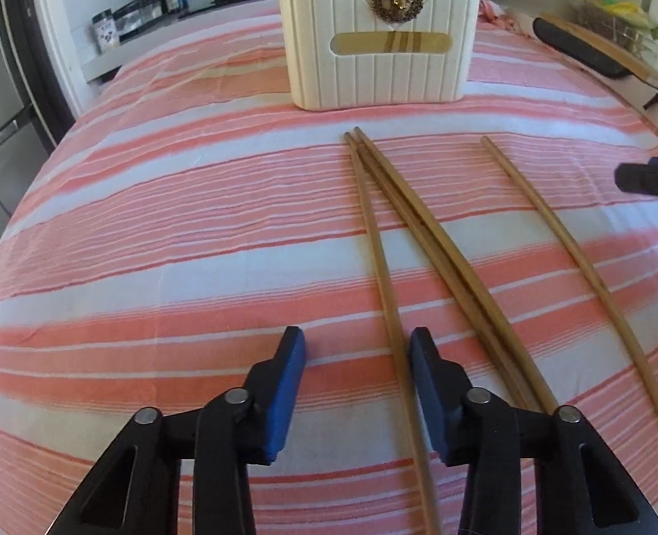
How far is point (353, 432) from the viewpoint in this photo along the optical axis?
105mm

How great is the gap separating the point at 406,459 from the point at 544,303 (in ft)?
0.316

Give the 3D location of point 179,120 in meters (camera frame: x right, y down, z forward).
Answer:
(-0.146, -0.138, 0.251)

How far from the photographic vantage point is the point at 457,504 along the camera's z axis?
0.083 meters

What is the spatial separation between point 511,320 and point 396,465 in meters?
0.079

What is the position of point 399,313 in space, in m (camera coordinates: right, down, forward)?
(0.030, 0.020, 0.131)

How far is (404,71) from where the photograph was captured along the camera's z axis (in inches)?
8.24

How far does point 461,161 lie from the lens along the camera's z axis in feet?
0.608

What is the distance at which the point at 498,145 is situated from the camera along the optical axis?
19.5 cm

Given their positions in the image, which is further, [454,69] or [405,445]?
[454,69]

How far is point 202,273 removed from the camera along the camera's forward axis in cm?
15.1

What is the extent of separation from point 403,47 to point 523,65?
264 millimetres

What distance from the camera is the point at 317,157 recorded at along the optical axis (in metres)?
0.196

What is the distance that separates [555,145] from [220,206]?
0.866 ft

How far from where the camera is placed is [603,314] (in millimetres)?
115

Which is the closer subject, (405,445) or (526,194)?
(405,445)

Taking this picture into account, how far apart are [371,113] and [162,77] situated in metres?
0.354

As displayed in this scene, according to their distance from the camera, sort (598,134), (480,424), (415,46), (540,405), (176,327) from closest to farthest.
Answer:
(480,424)
(540,405)
(176,327)
(415,46)
(598,134)

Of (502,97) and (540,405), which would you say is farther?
(502,97)

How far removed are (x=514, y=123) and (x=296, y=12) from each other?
0.198 metres

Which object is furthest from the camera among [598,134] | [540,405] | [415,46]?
[598,134]

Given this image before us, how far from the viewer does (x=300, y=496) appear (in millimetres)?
92

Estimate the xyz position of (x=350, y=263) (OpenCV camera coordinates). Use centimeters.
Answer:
(1.0, -0.2, 14.7)
